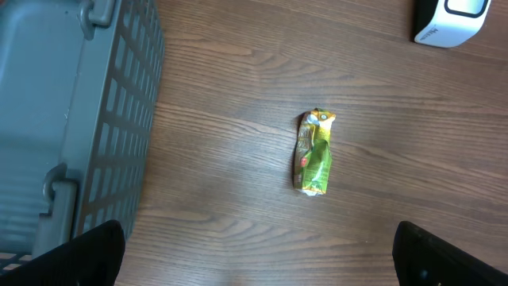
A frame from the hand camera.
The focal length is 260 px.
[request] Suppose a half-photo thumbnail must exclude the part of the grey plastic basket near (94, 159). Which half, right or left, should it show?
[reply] Right
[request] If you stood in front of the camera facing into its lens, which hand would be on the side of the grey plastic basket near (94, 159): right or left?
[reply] Right
